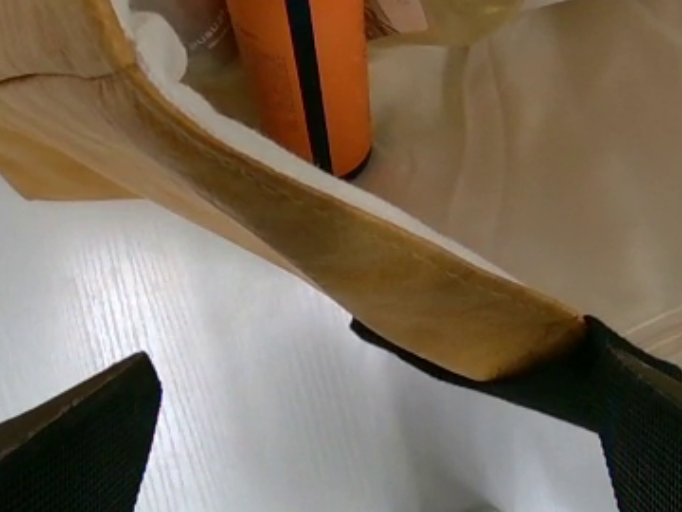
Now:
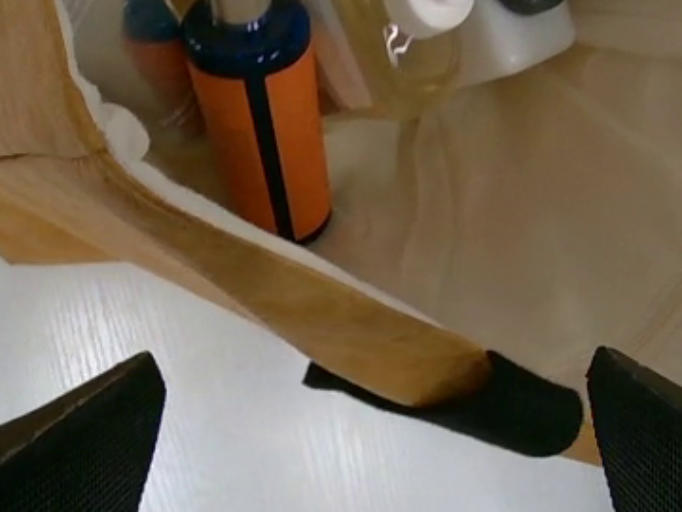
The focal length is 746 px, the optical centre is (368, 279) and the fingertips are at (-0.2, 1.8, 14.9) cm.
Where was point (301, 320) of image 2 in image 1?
[368, 285]
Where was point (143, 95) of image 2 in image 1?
[172, 11]
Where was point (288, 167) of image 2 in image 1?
[330, 98]
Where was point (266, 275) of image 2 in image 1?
[336, 232]
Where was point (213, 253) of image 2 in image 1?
[272, 206]
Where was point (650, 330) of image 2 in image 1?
out of view
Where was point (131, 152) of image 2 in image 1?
[168, 71]
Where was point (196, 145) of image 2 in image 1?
[228, 71]
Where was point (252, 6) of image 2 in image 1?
out of view
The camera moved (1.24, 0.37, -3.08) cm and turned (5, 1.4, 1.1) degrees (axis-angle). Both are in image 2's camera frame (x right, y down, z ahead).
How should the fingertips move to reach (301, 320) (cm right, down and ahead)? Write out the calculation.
Match in image 1: (368, 285)
Lens distortion: small
With the camera's turn undone = (368, 285) rotated by (-5, -1.4, -1.1) degrees = (350, 351)
Parallax in x = 350 - 301 = 49 px
Pixels from centre = 350 - 368 = -18 px
Depth = (focal length * move right - pixels from centre * move ahead) / parallax = (746 * 1.24 - (-18) * (-3.08)) / 49 = (925.04 - 55.44) / 49 = 869.6 / 49 = 17.7 cm
Right of the camera = (x - centre x) * depth / focal length = (301 - 368) * 17.7 / 746 = -1.6 cm
Down from the camera = (y - centre y) * depth / focal length = (320 - 279) * 17.7 / 746 = 1.0 cm
From the fingertips = (right, down, depth) - fingertips = (-1.6, 1.0, 17.7) - (-0.2, 1.8, 14.9) = (-1.4, -0.8, 2.8) cm
Between the fingers? no
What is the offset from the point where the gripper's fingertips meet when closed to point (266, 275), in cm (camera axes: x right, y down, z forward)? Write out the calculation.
Match in image 1: (336, 232)
Lens distortion: small
With the camera's turn undone = (336, 232) rotated by (-5, -1.4, -1.1) degrees = (318, 298)
Parallax in x = 318 - 266 = 52 px
Pixels from centre = 318 - 368 = -50 px
Depth = (focal length * move right - pixels from centre * move ahead) / parallax = (746 * 1.24 - (-50) * (-3.08)) / 52 = (925.04 - 154) / 52 = 771.04 / 52 = 14.8 cm
Right of the camera = (x - centre x) * depth / focal length = (266 - 368) * 14.8 / 746 = -2.0 cm
Down from the camera = (y - centre y) * depth / focal length = (275 - 279) * 14.8 / 746 = -0.1 cm
From the fingertips = (right, down, depth) - fingertips = (-2.0, -0.1, 14.8) - (-0.2, 1.8, 14.9) = (-1.8, -1.9, -0.1) cm
Between the fingers? maybe
